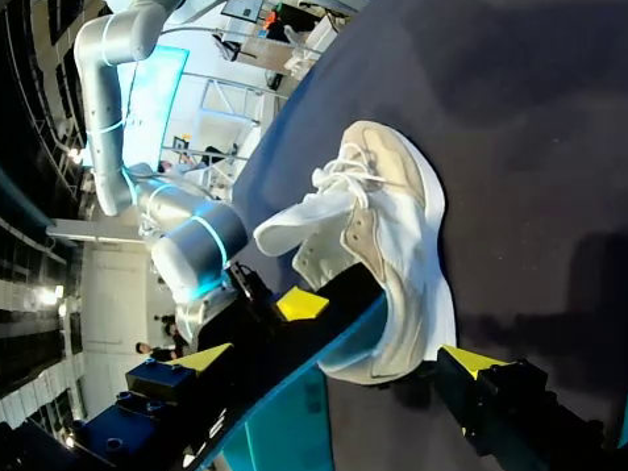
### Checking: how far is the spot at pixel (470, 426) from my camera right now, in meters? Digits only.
0.064

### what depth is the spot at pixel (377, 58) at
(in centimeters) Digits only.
36.6

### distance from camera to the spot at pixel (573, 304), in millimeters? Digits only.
133

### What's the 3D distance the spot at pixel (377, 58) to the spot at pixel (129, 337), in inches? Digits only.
294.1

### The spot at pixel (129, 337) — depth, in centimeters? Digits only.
546.7

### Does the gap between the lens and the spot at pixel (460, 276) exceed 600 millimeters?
no

